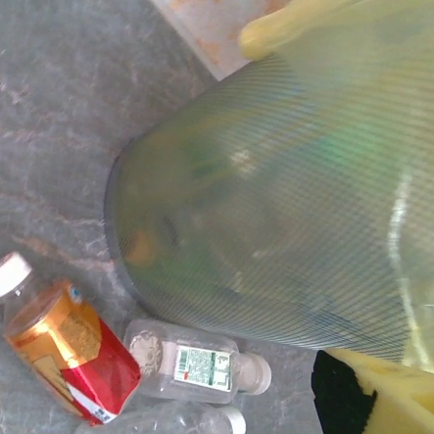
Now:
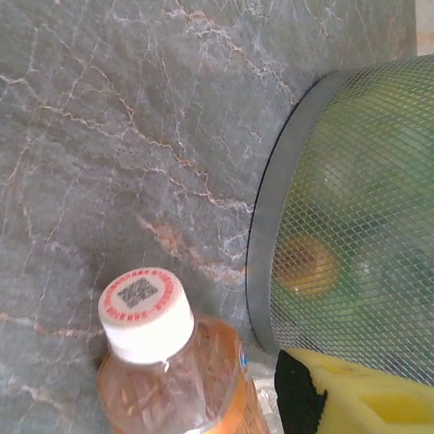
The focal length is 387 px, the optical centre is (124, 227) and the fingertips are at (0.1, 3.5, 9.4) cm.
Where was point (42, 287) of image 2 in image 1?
out of view
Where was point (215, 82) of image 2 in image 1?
[45, 159]
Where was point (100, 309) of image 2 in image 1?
out of view
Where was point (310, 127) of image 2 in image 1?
[121, 166]
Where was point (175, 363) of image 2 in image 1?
[20, 290]
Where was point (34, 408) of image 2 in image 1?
out of view
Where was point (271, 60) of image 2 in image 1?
[86, 138]
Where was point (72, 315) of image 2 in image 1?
out of view
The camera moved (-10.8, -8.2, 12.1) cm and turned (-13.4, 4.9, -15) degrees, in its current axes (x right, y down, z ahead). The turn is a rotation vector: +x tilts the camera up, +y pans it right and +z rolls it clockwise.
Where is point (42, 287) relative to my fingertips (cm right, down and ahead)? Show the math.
Match in image 1: out of view, so can't triangulate
Depth ≈ 13.7 cm
Right of the camera = (x − centre x) × depth / focal length = (42 − 124) × 13.7 / 387 = -2.9 cm
Down from the camera = (y − centre y) × depth / focal length = (287 − 227) × 13.7 / 387 = 2.1 cm
Offset = (right, down, depth) − fingertips = (-2.9, 2.1, 13.7) − (0.1, 3.5, 9.4) = (-3.0, -1.4, 4.3) cm
If I closed now, would that point be between the fingertips? no
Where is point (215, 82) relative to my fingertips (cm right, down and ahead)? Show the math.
Match in image 1: (45, 159)
Lens distortion: small
Without the rotation = (45, 159) rotated by (13.4, -4.9, 15) degrees = (37, 33)
Shift in x = 37 − 215 = -178 px
Pixels from centre = 37 − 124 = -87 px
Depth = (focal length × move right − pixels from centre × move ahead) / shift = (387 × (-10.8) − (-87) × 12.1) / (-178) = (-4179.6 − (-1052.7)) / (-178) = -3126.9 / (-178) = 17.6 cm
Right of the camera = (x − centre x) × depth / focal length = (215 − 124) × 17.6 / 387 = 4.1 cm
Down from the camera = (y − centre y) × depth / focal length = (82 − 227) × 17.6 / 387 = -6.6 cm
Offset = (right, down, depth) − fingertips = (4.1, -6.6, 17.6) − (0.1, 3.5, 9.4) = (4.0, -10.1, 8.2) cm
If I closed now, would that point be between the fingertips? no
